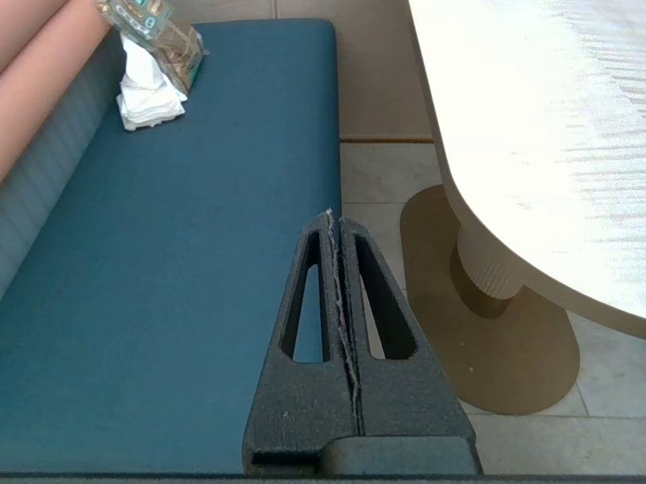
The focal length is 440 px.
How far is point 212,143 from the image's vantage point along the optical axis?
916 mm

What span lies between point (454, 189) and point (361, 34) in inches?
48.32

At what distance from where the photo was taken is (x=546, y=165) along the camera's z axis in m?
0.387

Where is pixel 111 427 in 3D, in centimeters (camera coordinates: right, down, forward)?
(-26.5, 23.3, 52.9)

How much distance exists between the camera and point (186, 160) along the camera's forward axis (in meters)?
0.878

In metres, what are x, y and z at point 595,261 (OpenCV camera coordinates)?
(0.191, 0.014, 0.321)

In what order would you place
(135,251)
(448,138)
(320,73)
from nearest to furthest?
(448,138), (135,251), (320,73)

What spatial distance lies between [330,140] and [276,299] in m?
0.408

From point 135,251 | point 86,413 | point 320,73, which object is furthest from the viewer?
point 320,73

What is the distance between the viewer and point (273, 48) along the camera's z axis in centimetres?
119.6

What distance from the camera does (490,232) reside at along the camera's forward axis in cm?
33.7

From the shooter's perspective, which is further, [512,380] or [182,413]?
[512,380]

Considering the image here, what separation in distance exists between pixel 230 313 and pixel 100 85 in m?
0.683

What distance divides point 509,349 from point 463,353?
0.384 feet

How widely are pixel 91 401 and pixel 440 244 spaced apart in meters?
1.058

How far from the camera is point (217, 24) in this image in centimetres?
130.5

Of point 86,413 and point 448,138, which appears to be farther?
point 86,413

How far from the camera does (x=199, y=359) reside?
592 millimetres

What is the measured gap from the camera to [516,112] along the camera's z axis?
438 mm

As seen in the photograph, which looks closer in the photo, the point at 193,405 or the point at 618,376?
the point at 193,405

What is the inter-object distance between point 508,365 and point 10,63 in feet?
3.920

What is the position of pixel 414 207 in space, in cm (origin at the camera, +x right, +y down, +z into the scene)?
(29.5, -11.3, 146.0)

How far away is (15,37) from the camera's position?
0.642 metres
